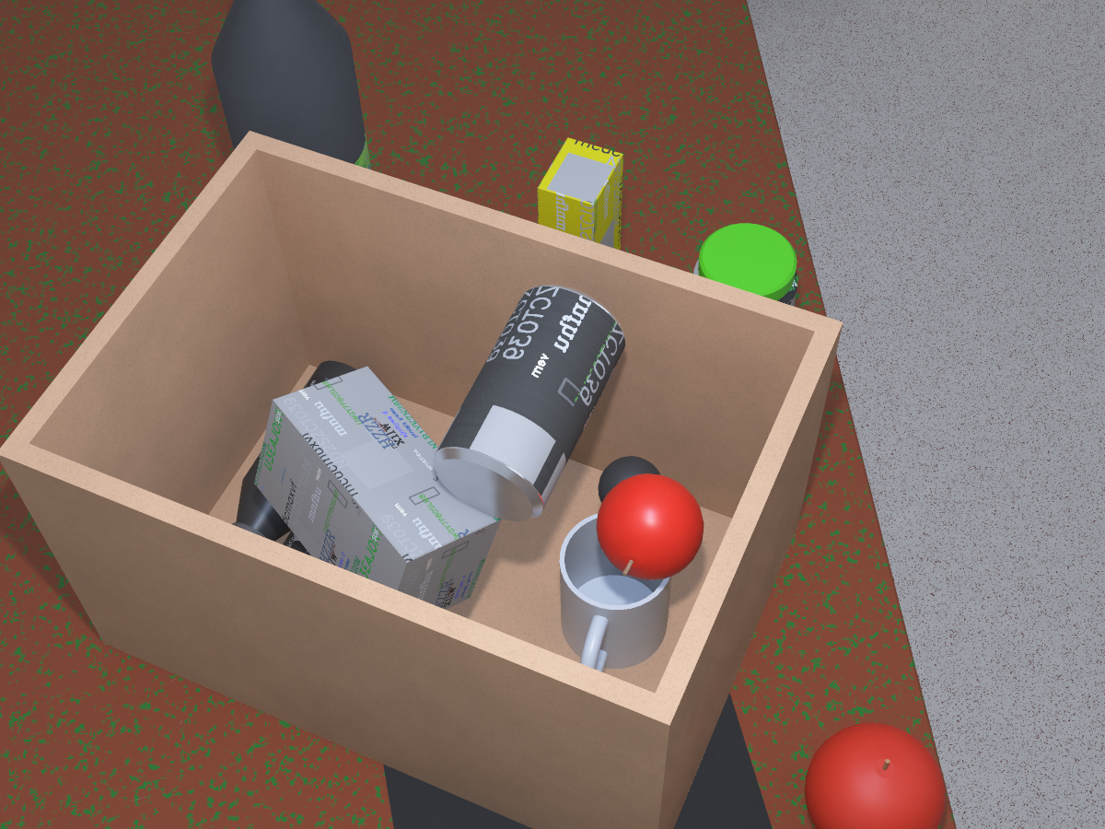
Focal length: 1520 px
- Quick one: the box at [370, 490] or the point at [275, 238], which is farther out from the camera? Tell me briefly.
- The point at [275, 238], it's more distant.
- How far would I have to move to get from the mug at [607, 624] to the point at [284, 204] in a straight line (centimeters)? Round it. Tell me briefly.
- Around 33 cm, point to point.
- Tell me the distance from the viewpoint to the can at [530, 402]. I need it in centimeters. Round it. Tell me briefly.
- Roughly 81 cm.
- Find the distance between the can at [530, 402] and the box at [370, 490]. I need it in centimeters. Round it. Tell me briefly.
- Best guess: 10 cm.
